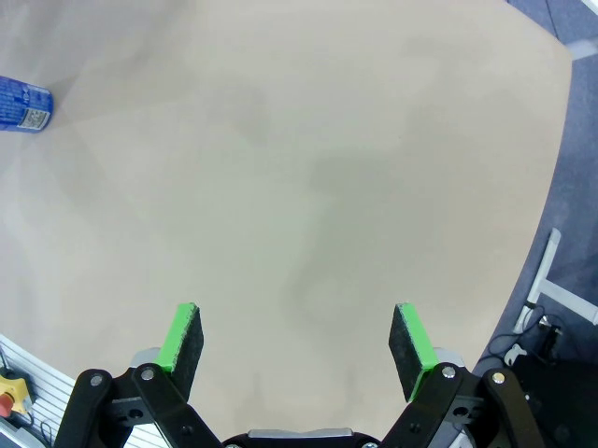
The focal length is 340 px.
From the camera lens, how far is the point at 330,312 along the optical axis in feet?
1.065

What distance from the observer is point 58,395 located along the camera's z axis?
48.4 cm

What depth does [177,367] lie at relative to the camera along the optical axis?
9.2 centimetres

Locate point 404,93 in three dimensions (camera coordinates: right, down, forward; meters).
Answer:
(0.098, -0.130, 0.291)

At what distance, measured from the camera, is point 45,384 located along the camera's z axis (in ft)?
1.579

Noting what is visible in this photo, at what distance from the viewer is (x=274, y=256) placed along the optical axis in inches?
12.31

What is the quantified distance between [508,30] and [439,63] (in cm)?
11.6

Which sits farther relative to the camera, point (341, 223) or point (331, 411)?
point (331, 411)

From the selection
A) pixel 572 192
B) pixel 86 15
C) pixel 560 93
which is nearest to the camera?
pixel 86 15

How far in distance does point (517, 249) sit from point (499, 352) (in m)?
1.250

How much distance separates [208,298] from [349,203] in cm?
16.3

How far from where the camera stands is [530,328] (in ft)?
4.039

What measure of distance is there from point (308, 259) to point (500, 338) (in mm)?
1347

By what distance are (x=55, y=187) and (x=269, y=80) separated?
0.823 ft

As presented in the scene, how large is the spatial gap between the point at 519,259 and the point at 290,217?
0.263 m

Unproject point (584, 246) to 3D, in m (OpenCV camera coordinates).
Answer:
(1.358, 0.076, 1.196)

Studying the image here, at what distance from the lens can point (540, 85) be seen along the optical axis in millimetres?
292

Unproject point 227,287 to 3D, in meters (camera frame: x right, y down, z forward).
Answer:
(-0.070, 0.055, 0.316)

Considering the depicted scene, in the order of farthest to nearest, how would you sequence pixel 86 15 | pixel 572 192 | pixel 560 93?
pixel 572 192, pixel 560 93, pixel 86 15

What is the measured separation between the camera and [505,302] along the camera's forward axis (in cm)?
33.4

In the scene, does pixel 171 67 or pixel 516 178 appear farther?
pixel 516 178

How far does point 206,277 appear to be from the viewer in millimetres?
314

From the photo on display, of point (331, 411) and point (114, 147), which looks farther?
point (331, 411)
